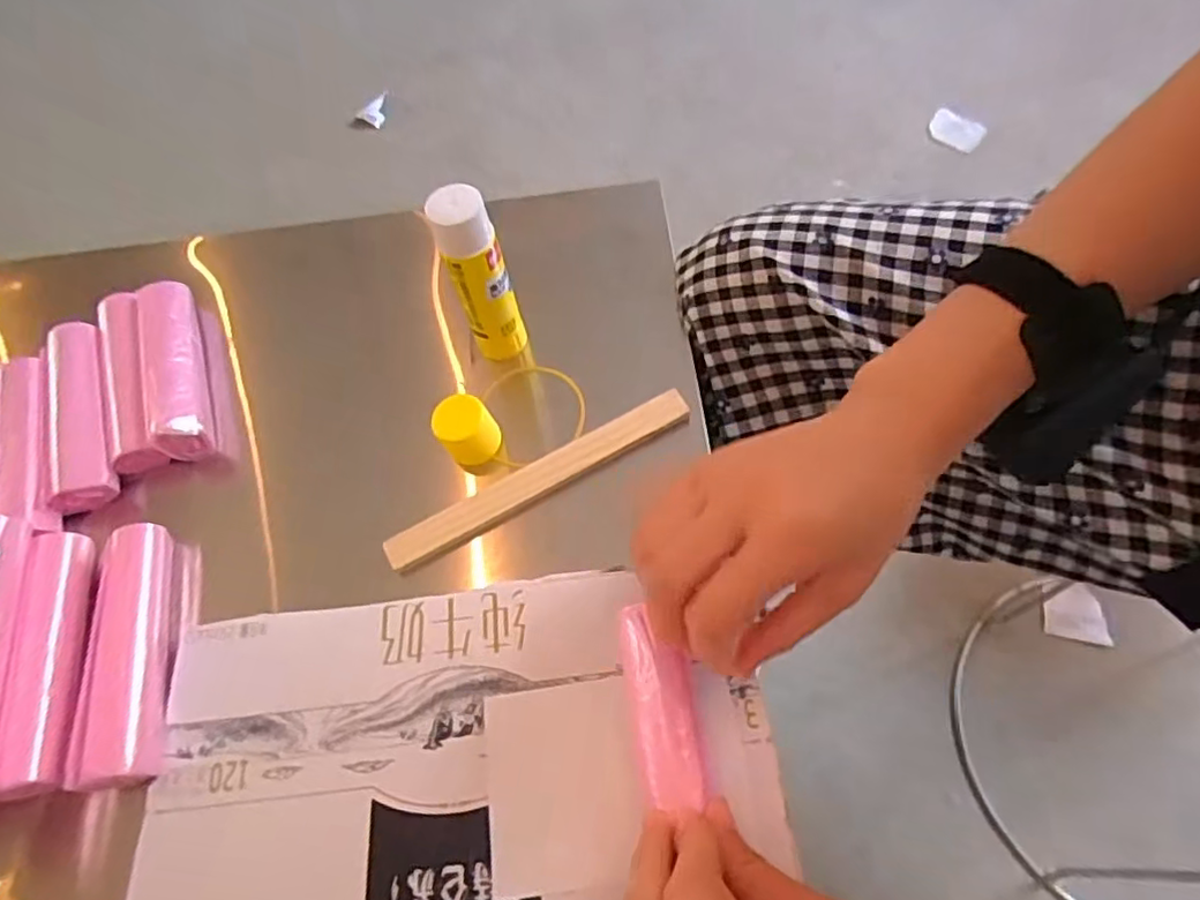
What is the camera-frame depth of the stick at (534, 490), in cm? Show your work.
Edges: (388, 561), (685, 400)
Physical span across the view ≈ 17.8 cm
Apparent span = sqrt((685 - 388)^2 + (561 - 400)^2) = 338 px
Focal length ≈ 700 px
Depth = focal length * physical span / apparent span = 700 * 17.8 / 338 = 36.9 cm
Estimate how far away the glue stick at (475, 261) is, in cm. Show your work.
Edges: (445, 185), (509, 359)
Physical span across the view ≈ 10.0 cm
Apparent span = sqrt((509 - 445)^2 + (359 - 185)^2) = 185 px
Depth = focal length * physical span / apparent span = 700 * 10.0 / 185 = 37.8 cm
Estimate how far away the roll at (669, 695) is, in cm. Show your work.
Edges: (640, 604), (683, 812)
Physical span across the view ≈ 8.8 cm
Apparent span = sqrt((683 - 640)^2 + (812 - 604)^2) = 212 px
Depth = focal length * physical span / apparent span = 700 * 8.8 / 212 = 29.1 cm
